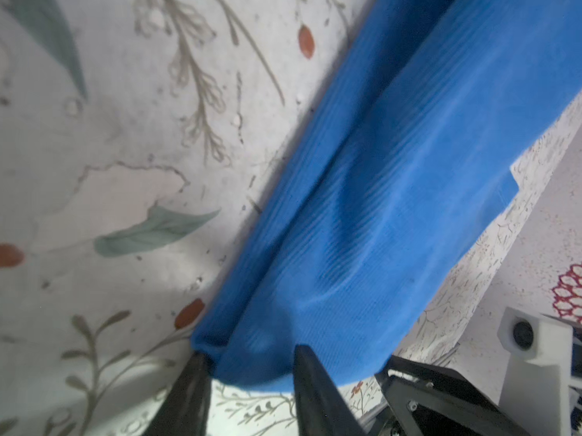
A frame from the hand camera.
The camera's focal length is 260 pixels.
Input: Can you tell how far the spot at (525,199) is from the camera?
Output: 441 mm.
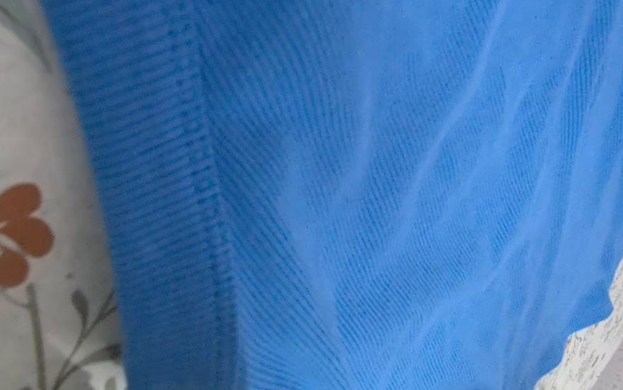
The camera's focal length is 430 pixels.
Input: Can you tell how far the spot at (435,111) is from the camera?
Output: 129 mm.
